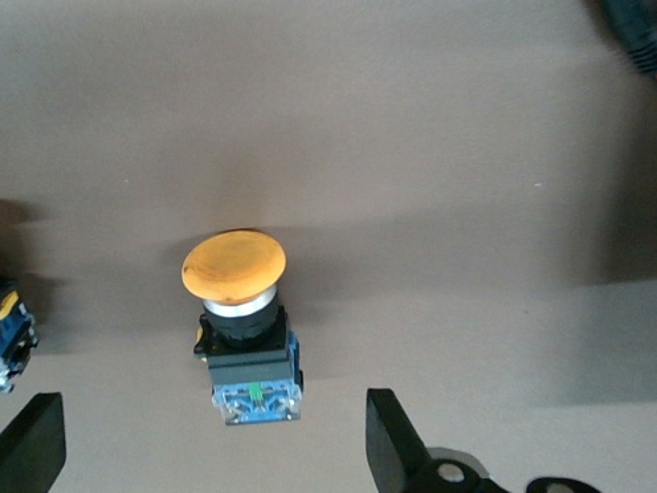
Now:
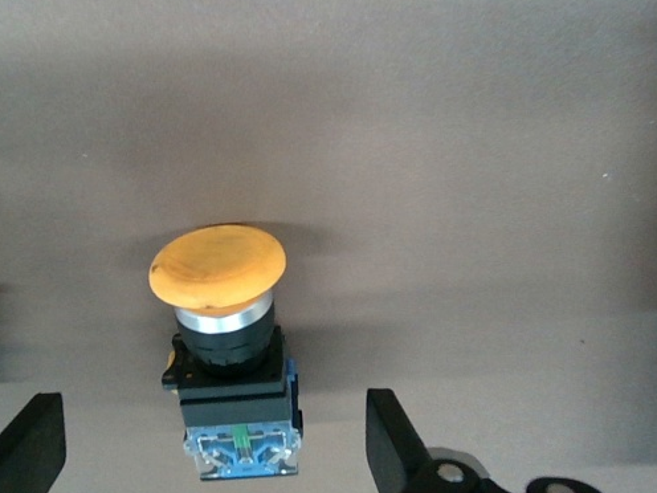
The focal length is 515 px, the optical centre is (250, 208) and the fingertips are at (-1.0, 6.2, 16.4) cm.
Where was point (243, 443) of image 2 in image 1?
[257, 396]
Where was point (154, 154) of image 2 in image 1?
[180, 179]
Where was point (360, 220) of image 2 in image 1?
[345, 223]
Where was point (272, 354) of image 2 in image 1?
[277, 329]
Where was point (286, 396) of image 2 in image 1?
[289, 361]
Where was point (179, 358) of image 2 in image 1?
[206, 334]
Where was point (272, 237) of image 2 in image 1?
[275, 241]
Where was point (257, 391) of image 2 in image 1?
[267, 358]
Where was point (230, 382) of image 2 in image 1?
[246, 352]
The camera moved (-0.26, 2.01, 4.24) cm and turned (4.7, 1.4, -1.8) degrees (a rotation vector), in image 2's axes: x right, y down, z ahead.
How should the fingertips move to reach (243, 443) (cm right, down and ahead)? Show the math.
In image 1: (257, 396)
Lens distortion: small
Without the rotation = (257, 396) rotated by (-4.7, -1.4, 1.8) degrees = (238, 445)
Shift in x = 238 − 243 = -5 px, too small to triangulate
Estimated depth ≈ 15.6 cm
Right of the camera = (x − centre x) × depth ÷ focal length = (243 − 250) × 15.6 ÷ 515 = -0.2 cm
Down from the camera = (y − centre y) × depth ÷ focal length = (443 − 208) × 15.6 ÷ 515 = 7.1 cm
Offset = (right, down, depth) − fingertips = (-0.2, 7.1, 15.6) − (-1.0, 6.2, 16.4) = (0.8, 0.9, -0.8) cm
Between the fingers? yes
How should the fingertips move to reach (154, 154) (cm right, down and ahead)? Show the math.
In image 1: (180, 179)
Lens distortion: small
Without the rotation = (180, 179) rotated by (-4.7, -1.4, 1.8) degrees = (168, 219)
Shift in y = 219 − 154 = 65 px
Pixels from centre = 219 − 208 = 11 px
Depth = (focal length × move down − pixels from centre × move ahead) ÷ shift = (515 × 2.01 − 11 × 4.24) ÷ 65 = (1035.15 − 46.64) ÷ 65 = 988.51 ÷ 65 = 15.2 cm
Right of the camera = (x − centre x) × depth ÷ focal length = (154 − 250) × 15.2 ÷ 515 = -2.8 cm
Down from the camera = (y − centre y) × depth ÷ focal length = (154 − 208) × 15.2 ÷ 515 = -1.6 cm
Offset = (right, down, depth) − fingertips = (-2.8, -1.6, 15.2) − (-1.0, 6.2, 16.4) = (-1.8, -7.8, -1.2) cm
Between the fingers? no
